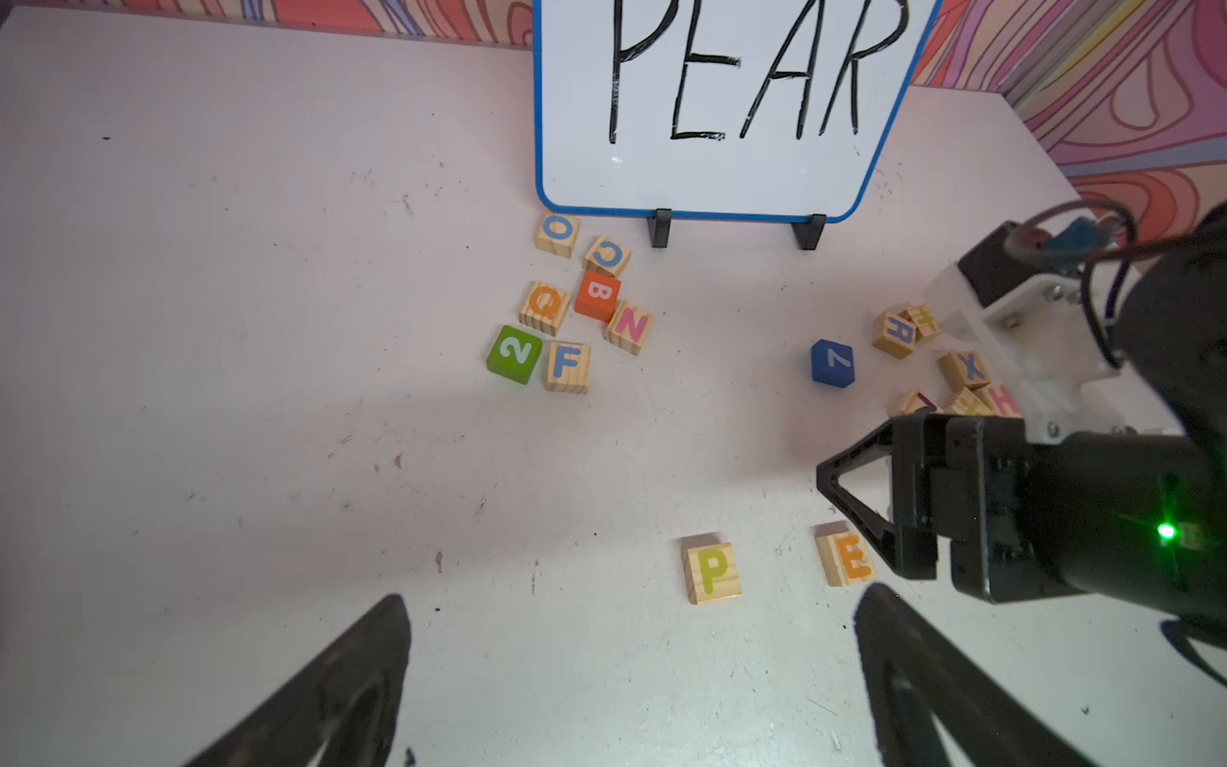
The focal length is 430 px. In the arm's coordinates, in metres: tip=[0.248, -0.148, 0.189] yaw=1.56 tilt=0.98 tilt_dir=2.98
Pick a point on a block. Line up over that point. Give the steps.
Block: at (713, 581)
Spot straight below the gripper: (548, 621)
Error right in the image: about 0.097 m
Error up in the image: about 0.020 m
Image right, in the arm's axes = (cos(yaw), sin(yaw)) = (cos(1.56), sin(1.56)) = (0.011, 1.000)
Image up, in the arm's axes = (-sin(yaw), cos(yaw)) = (-1.000, 0.011)
Move = error right * image right + error up * image up = 0.097 * (0.011, 1.000) + 0.020 * (-1.000, 0.011) = (-0.019, 0.097) m
Goal = tip + move = (0.248, -0.148) + (-0.019, 0.097) = (0.229, -0.051) m
Distance to move = sqrt((-0.019)^2 + 0.097^2) = 0.099 m
Lined up before moving (within 0.02 m)? 0.099 >= 0.02, so no
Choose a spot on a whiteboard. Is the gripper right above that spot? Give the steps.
Whiteboard: at (624, 161)
Spot straight below the gripper: (548, 621)
Error right in the image: about 0.033 m
Error up in the image: about 0.303 m
Image right, in the arm's axes = (cos(yaw), sin(yaw)) = (cos(1.56), sin(1.56)) = (0.011, 1.000)
Image up, in the arm's axes = (-sin(yaw), cos(yaw)) = (-1.000, 0.011)
Move = error right * image right + error up * image up = 0.033 * (0.011, 1.000) + 0.303 * (-1.000, 0.011) = (-0.303, 0.036) m
Goal = tip + move = (0.248, -0.148) + (-0.303, 0.036) = (-0.055, -0.112) m
Distance to move = sqrt((-0.303)^2 + 0.036^2) = 0.305 m
Lined up (within 0.02 m)? 0.305 >= 0.02, so no
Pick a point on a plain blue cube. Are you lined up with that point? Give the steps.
Plain blue cube: at (833, 369)
Spot straight below the gripper: (548, 621)
Error right in the image: about 0.213 m
Error up in the image: about 0.168 m
Image right, in the arm's axes = (cos(yaw), sin(yaw)) = (cos(1.56), sin(1.56)) = (0.011, 1.000)
Image up, in the arm's axes = (-sin(yaw), cos(yaw)) = (-1.000, 0.011)
Move = error right * image right + error up * image up = 0.213 * (0.011, 1.000) + 0.168 * (-1.000, 0.011) = (-0.166, 0.215) m
Goal = tip + move = (0.248, -0.148) + (-0.166, 0.215) = (0.082, 0.067) m
Distance to move = sqrt((-0.166)^2 + 0.215^2) = 0.272 m
Lined up (within 0.02 m)? 0.272 >= 0.02, so no
